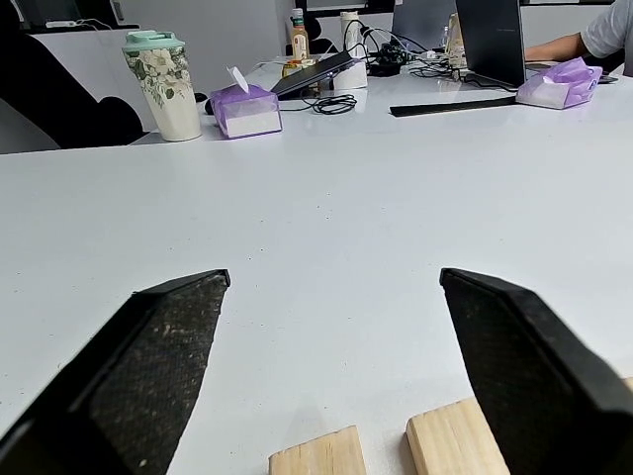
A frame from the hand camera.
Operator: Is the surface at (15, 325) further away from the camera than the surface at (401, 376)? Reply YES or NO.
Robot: YES.
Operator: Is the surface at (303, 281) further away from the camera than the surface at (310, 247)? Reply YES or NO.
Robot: NO.
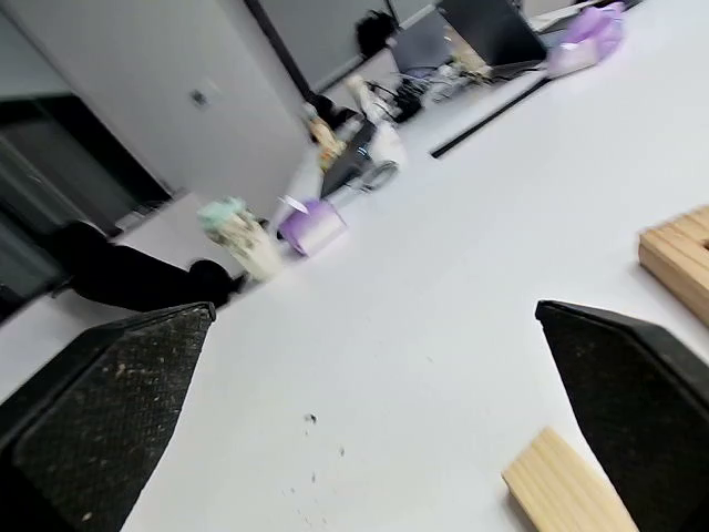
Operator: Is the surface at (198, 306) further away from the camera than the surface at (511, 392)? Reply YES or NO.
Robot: NO.
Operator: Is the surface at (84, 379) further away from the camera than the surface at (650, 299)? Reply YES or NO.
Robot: NO.
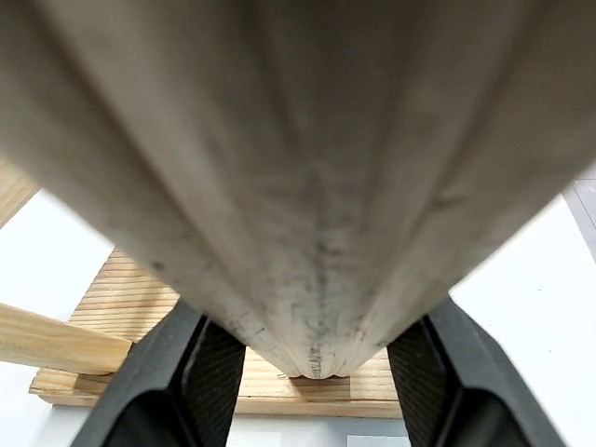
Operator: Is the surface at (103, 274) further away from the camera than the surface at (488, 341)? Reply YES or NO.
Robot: YES.
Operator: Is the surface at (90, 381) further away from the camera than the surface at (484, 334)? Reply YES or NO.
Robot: YES.
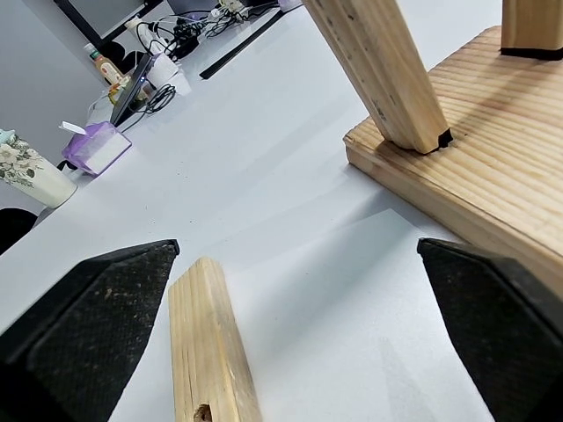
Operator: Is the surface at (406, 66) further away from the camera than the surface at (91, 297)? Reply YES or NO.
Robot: YES.
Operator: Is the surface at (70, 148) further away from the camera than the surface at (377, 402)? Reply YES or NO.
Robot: YES.
